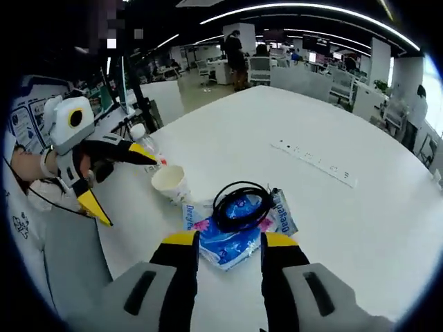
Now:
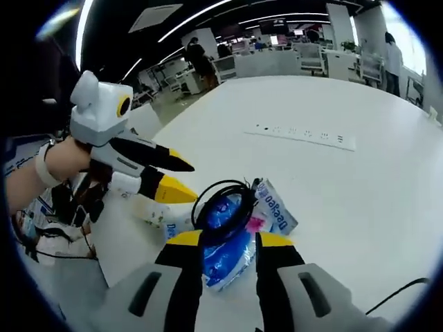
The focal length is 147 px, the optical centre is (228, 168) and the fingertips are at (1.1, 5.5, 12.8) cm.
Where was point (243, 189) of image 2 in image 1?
[263, 194]
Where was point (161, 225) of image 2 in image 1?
[180, 205]
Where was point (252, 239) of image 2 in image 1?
[260, 234]
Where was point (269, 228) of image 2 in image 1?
[275, 229]
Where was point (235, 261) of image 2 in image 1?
[242, 249]
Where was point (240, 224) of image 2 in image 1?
[254, 221]
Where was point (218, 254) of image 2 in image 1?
[231, 240]
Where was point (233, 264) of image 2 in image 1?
[240, 251]
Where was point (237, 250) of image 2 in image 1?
[245, 241]
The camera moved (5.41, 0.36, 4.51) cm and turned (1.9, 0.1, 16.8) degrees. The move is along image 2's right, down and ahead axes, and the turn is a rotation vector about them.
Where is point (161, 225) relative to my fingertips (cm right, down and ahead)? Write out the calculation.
Same point in image 1: (180, 205)
Lens distortion: too large to triangulate
Depth: about 24.7 cm
Right of the camera: about -13.0 cm
Down from the camera: about 11.2 cm
Offset = (right, down, depth) - fingertips = (-13.0, 11.2, 24.7) - (1.1, 5.5, 12.8) = (-14.1, 5.7, 11.9) cm
If I closed now, would that point be between the fingertips? no
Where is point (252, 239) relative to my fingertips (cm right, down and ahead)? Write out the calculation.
Same point in image 1: (260, 234)
Lens distortion: too large to triangulate
Depth: about 18.7 cm
Right of the camera: about 3.3 cm
Down from the camera: about 10.1 cm
Offset = (right, down, depth) - fingertips = (3.3, 10.1, 18.7) - (1.1, 5.5, 12.8) = (2.2, 4.6, 5.9) cm
If I closed now, would that point be between the fingertips? no
